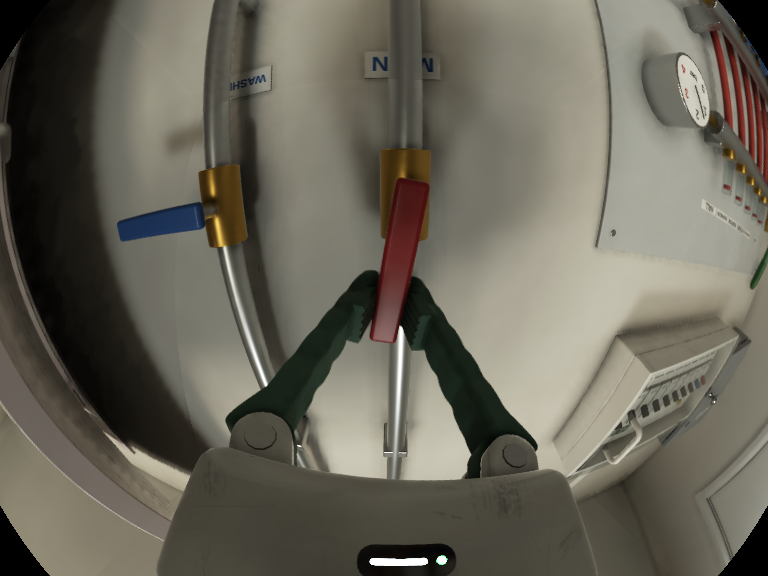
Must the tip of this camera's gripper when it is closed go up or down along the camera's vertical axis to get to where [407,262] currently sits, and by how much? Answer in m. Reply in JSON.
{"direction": "up", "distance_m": 0.019}

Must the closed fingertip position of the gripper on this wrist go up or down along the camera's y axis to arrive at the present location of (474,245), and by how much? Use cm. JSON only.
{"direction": "up", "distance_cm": 4.3}

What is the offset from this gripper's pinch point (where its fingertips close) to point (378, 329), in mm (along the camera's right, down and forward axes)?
(-7, 21, -12)

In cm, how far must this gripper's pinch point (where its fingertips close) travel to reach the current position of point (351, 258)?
7.4

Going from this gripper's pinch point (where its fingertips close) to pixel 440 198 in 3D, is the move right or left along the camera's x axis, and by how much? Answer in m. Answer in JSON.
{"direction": "right", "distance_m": 0.044}

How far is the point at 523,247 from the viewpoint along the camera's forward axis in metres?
0.226

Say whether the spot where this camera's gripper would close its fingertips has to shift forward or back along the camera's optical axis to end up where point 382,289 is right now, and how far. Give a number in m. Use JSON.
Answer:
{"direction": "back", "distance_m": 0.025}

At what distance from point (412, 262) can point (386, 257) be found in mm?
15

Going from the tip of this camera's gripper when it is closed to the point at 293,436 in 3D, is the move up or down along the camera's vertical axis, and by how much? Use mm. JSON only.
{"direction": "down", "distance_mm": 41}

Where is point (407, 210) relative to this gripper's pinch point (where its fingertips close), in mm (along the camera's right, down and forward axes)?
(9, -44, -45)

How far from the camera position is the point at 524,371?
0.971ft

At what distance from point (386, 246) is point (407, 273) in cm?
1.9

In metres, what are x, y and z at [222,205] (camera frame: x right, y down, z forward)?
(-0.116, -0.059, 0.161)

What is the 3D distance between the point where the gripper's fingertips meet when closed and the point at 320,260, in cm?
9.1

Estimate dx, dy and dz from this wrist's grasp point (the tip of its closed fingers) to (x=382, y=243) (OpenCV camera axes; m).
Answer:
(-0.005, -0.043, 0.052)

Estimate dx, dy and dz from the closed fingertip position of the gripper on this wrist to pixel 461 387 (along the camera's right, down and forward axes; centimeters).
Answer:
(2.9, 3.7, -7.4)

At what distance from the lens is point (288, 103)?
174 mm

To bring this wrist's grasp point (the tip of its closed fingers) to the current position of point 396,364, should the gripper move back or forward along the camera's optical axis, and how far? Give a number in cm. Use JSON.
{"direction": "forward", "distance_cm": 4.7}

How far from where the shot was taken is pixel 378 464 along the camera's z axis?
0.403 meters

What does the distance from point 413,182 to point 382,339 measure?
0.318 ft
